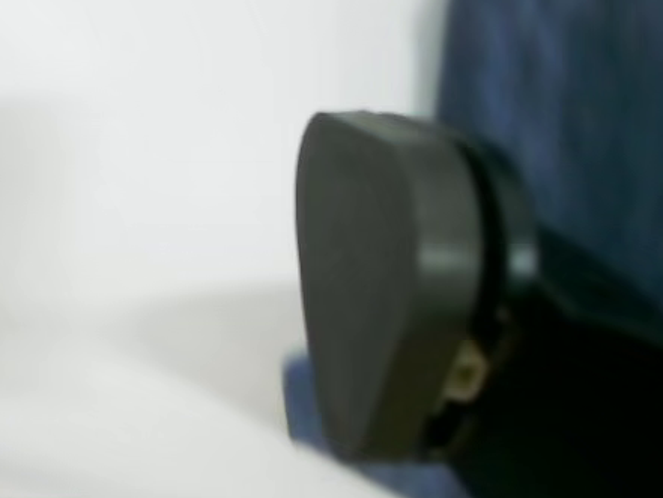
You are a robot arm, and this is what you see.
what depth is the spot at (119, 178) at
21.4 centimetres.
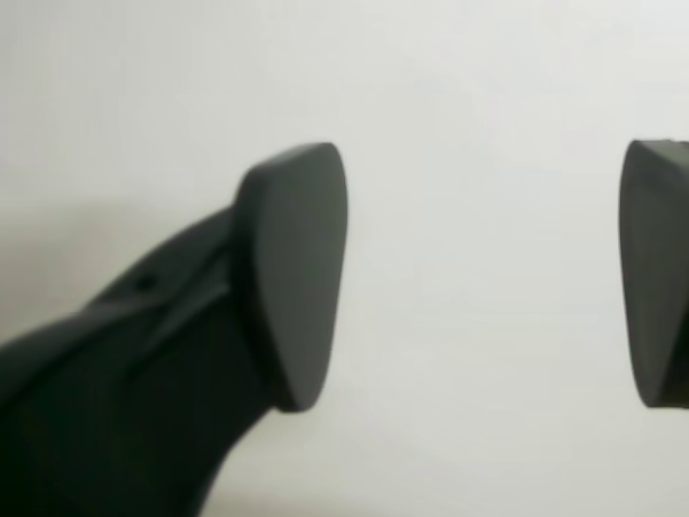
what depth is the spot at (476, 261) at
23.8 centimetres.
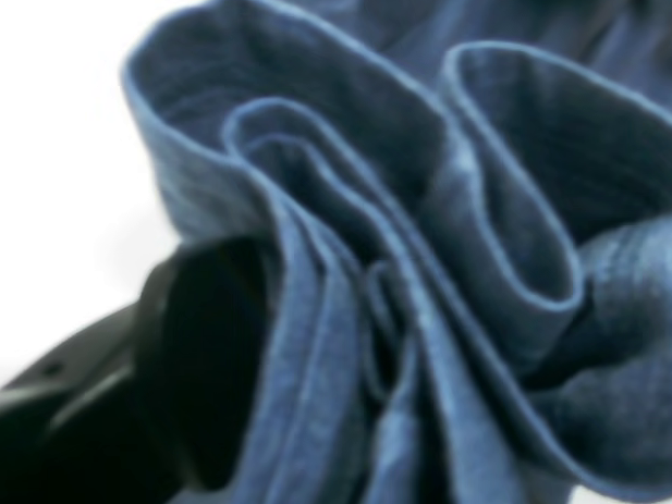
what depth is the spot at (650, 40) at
22.9 centimetres.
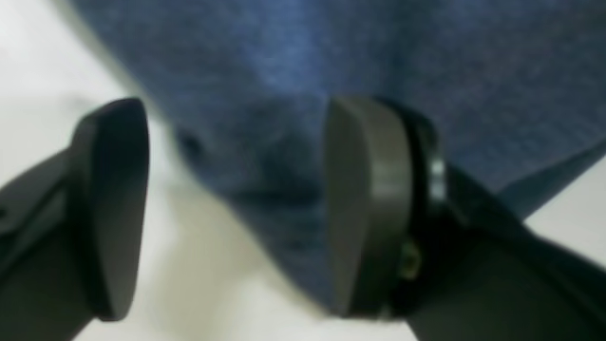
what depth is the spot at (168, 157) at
16.5 centimetres.
